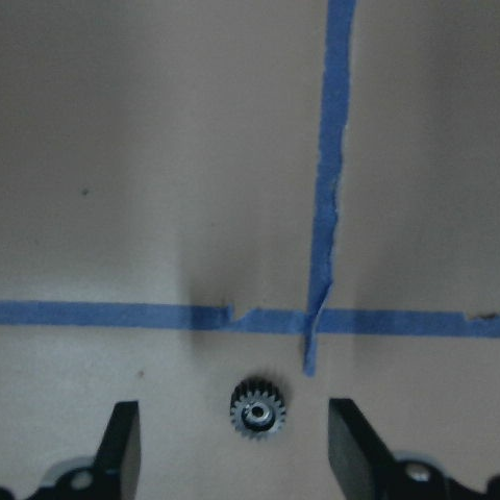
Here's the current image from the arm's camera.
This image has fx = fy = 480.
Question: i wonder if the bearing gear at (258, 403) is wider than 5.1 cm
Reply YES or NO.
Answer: NO.

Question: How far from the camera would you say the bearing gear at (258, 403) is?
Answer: 19.1 cm.

